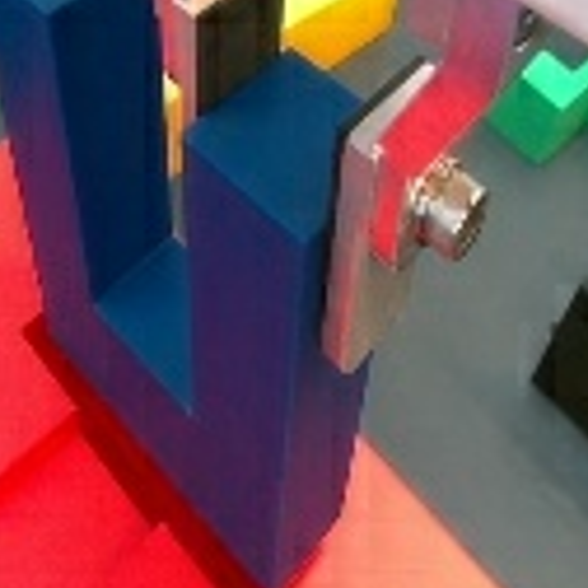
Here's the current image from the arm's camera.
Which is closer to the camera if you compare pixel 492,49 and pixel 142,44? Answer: Pixel 492,49.
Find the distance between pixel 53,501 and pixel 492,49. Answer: 16.8 cm.
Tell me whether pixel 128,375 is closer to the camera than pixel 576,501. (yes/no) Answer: Yes.
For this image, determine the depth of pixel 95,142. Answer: 17.8 cm.
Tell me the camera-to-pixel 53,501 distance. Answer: 21.8 cm.
